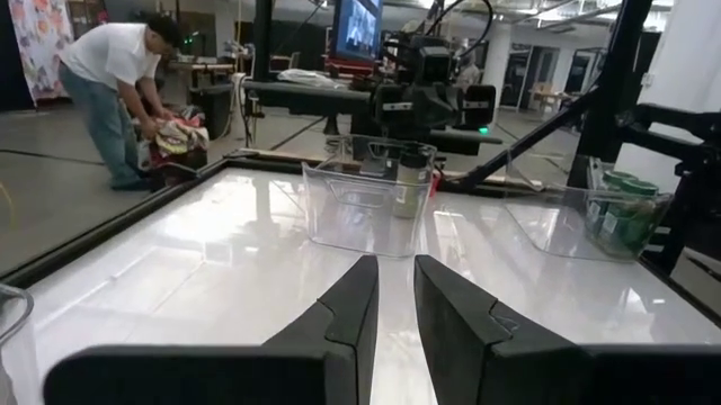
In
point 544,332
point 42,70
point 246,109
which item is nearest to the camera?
point 544,332

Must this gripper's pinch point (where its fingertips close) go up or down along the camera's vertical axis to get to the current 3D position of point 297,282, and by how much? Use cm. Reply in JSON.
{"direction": "down", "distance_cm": 6.6}

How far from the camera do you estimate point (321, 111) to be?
1.14 meters

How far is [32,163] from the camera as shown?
3266mm

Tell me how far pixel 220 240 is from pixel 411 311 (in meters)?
0.27

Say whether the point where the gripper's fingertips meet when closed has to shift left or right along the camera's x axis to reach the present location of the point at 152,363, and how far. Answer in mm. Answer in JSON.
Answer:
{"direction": "left", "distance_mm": 31}

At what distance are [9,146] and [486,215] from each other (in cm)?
468.3

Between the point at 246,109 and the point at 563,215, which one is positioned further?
the point at 246,109

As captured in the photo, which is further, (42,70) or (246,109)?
(42,70)

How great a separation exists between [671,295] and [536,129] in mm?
372

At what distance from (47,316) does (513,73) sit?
4.48 m

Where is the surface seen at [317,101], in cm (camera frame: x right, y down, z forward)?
(-14.4, -32.5, 113.1)

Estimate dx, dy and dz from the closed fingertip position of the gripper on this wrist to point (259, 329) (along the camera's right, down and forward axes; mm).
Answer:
(-105, 93, 223)

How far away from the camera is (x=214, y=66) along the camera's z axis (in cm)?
437.4

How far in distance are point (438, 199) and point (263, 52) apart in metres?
0.79

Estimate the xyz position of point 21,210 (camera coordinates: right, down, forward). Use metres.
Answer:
(-2.293, 0.031, 2.422)

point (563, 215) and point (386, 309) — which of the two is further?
point (563, 215)

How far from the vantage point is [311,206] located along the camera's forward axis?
47.7 cm

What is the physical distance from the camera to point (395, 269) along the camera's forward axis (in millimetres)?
451

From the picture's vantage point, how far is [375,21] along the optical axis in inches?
54.90

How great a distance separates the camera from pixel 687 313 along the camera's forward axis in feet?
1.38

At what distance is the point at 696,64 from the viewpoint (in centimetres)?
245.3

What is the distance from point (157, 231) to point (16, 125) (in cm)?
545.0

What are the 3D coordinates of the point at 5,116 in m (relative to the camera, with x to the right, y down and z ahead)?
(-4.398, -1.105, 4.437)

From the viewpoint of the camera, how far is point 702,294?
0.46 meters

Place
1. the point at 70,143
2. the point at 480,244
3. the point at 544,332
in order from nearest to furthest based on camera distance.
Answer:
the point at 544,332
the point at 480,244
the point at 70,143

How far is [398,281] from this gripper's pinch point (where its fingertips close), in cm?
32.6
